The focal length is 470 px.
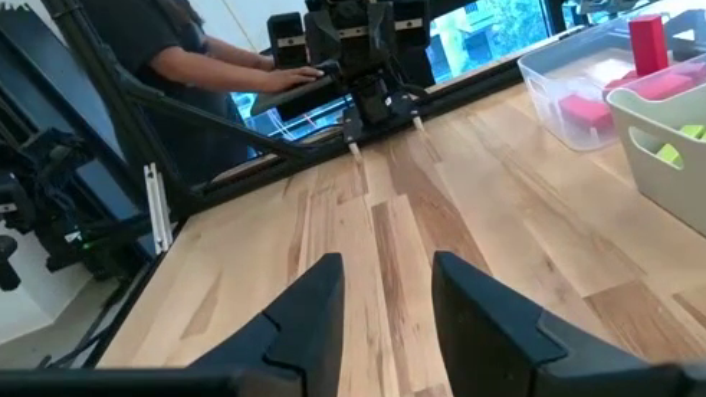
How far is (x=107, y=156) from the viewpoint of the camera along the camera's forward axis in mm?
2989

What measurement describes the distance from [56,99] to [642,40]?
319.9 cm

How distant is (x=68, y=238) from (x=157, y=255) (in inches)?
11.00

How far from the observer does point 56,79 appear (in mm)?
2819

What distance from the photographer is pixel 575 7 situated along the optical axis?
2.982m

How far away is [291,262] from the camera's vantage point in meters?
0.515

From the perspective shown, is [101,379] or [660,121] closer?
[101,379]

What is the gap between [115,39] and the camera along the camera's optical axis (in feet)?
2.904

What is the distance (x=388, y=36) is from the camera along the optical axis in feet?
1.800

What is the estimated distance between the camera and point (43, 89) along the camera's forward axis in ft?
9.098

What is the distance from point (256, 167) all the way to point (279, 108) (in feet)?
0.974

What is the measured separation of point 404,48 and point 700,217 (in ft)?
1.204

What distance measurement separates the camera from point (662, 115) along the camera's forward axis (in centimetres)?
37.8

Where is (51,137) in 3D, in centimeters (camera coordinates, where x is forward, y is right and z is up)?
(91.6, -60.5, 12.2)

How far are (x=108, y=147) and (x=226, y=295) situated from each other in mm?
2919

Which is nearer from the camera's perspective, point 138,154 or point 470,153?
point 470,153

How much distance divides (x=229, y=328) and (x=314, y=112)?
27.46 inches

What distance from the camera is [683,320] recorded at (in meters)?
0.268

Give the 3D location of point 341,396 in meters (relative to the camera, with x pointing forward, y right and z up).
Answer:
(0.320, -0.008, -0.135)

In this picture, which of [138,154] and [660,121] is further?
[138,154]

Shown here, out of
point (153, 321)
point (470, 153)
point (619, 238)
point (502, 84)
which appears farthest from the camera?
point (502, 84)

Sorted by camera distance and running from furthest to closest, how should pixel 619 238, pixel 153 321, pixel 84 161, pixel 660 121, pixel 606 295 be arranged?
pixel 84 161, pixel 153 321, pixel 660 121, pixel 619 238, pixel 606 295

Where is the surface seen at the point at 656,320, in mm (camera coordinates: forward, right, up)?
(275, 178, -71)
